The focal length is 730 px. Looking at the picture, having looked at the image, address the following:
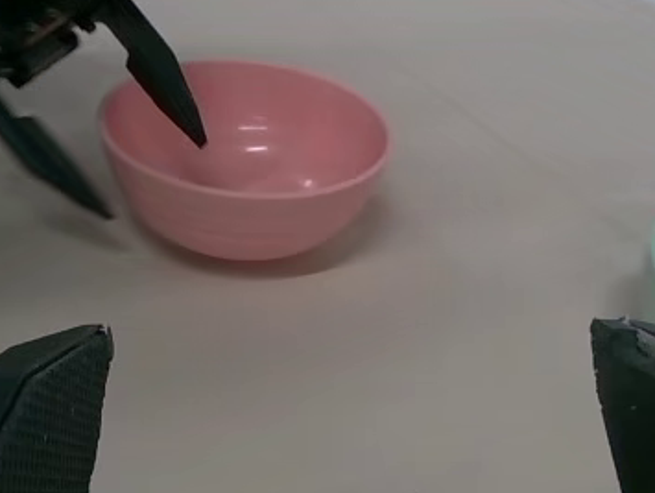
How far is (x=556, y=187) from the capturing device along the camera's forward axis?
41.1 centimetres

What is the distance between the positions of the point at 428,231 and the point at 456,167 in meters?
0.07

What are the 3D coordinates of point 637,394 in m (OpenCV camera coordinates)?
(0.037, 0.018, 0.089)

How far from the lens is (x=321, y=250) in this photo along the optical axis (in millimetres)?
324

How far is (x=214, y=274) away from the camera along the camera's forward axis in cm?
30.0

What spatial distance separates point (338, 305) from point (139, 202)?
0.302 ft

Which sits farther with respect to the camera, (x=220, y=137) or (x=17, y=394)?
(x=220, y=137)

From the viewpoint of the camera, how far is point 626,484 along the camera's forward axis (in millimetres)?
92

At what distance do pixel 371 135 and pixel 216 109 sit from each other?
0.08 meters

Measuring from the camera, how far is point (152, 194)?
0.934 ft

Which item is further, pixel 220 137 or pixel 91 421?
pixel 220 137

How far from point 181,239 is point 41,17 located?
10.1 cm

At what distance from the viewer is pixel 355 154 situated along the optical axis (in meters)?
0.36

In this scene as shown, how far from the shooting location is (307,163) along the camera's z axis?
14.44 inches

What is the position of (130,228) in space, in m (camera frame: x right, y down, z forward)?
(-0.087, -0.008, 0.315)

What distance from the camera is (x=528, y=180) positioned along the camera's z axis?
412mm

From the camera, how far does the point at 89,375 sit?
8.8 centimetres

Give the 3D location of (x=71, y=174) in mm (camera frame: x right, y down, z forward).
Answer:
(-103, -29, 288)

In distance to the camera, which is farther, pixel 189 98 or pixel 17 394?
pixel 189 98

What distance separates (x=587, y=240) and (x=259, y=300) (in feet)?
0.57

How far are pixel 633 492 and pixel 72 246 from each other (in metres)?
0.26
